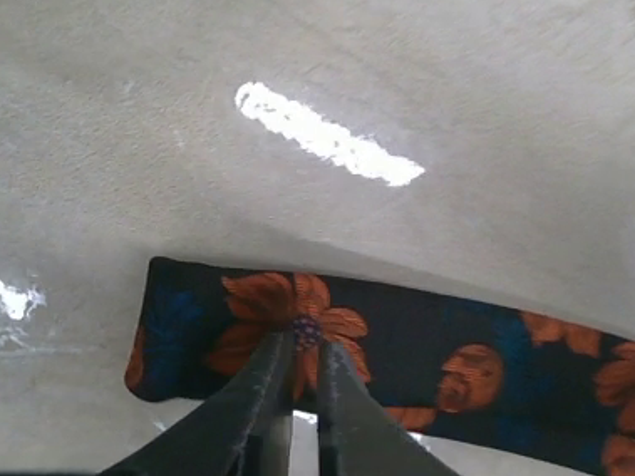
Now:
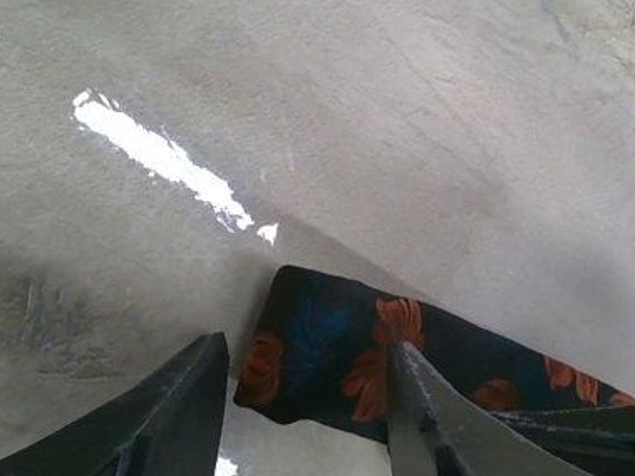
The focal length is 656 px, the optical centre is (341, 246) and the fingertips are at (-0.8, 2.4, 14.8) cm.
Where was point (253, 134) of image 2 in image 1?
[133, 118]
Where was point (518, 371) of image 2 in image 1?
[493, 332]
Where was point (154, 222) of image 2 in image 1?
[48, 211]
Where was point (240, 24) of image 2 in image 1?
[101, 16]
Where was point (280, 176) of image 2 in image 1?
[169, 154]
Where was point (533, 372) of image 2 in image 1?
[511, 331]
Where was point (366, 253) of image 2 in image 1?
[279, 218]
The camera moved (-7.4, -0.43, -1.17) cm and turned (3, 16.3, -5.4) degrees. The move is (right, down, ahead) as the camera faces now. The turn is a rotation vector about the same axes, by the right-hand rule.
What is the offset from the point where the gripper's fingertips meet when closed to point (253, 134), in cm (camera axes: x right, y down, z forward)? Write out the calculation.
Same point in image 1: (133, 118)
Lens distortion: small
With the camera's turn undone = (133, 118) rotated by (-3, -16.3, 5.4) degrees = (-82, 107)
Disparity in x = -82 − 253 = -335 px
Pixels from centre = -82 − 341 = -423 px
Depth = (focal length × move right − pixels from centre × move ahead) / disparity = (656 × (-7.4) − (-423) × (-1.17)) / (-335) = (-4854.4 − 494.91) / (-335) = -5349.31 / (-335) = 16.0 cm
Right of the camera = (x − centre x) × depth / focal length = (253 − 341) × 16.0 / 656 = -2.1 cm
Down from the camera = (y − centre y) × depth / focal length = (134 − 246) × 16.0 / 656 = -2.7 cm
Offset = (right, down, depth) − fingertips = (-2.1, -2.7, 16.0) − (-0.8, 2.4, 14.8) = (-1.3, -5.1, 1.2) cm
Between the fingers? no
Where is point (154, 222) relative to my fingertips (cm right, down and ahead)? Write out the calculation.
Same point in image 1: (48, 211)
Lens distortion: small
With the camera's turn undone = (48, 211) rotated by (-3, -16.3, 5.4) degrees = (-211, 199)
Disparity in x = -211 − 154 = -365 px
Pixels from centre = -211 − 341 = -552 px
Depth = (focal length × move right − pixels from centre × move ahead) / disparity = (656 × (-7.4) − (-552) × (-1.17)) / (-365) = (-4854.4 − 645.84) / (-365) = -5500.24 / (-365) = 15.1 cm
Right of the camera = (x − centre x) × depth / focal length = (154 − 341) × 15.1 / 656 = -4.3 cm
Down from the camera = (y − centre y) × depth / focal length = (222 − 246) × 15.1 / 656 = -0.6 cm
Offset = (right, down, depth) − fingertips = (-4.3, -0.6, 15.1) − (-0.8, 2.4, 14.8) = (-3.5, -3.0, 0.3) cm
Between the fingers? no
